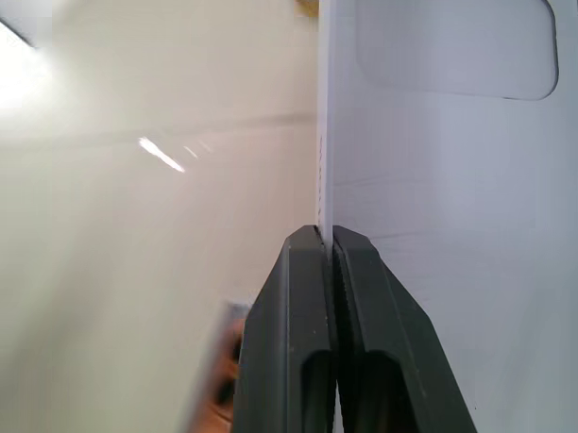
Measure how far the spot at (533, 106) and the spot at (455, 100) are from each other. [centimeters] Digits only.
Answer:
3.3
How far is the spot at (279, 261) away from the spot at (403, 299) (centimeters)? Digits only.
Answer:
2.5
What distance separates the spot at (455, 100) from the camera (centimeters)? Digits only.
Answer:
13.5
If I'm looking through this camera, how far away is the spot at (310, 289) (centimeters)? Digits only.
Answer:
6.6
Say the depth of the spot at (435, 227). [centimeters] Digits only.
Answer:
12.1
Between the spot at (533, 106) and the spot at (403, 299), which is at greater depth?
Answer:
spot at (533, 106)
